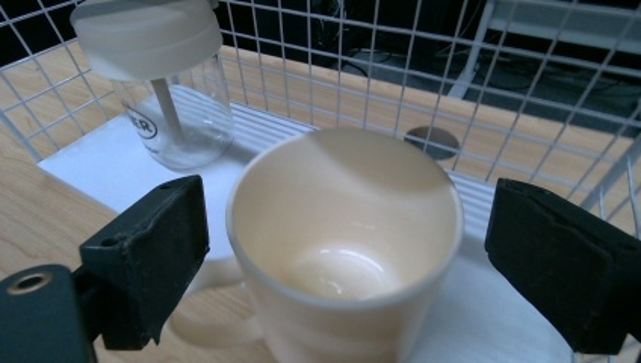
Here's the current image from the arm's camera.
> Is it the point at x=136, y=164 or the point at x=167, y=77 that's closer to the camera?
the point at x=167, y=77
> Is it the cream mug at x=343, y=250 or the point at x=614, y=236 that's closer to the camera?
the point at x=614, y=236
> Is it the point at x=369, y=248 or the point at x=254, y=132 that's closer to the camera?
the point at x=369, y=248
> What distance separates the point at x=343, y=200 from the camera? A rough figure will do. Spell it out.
one hundred sixty-nine millimetres
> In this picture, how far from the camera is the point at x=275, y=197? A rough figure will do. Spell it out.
one hundred fifty-five millimetres
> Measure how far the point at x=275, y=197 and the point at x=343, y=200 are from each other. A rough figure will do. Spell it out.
thirty-six millimetres
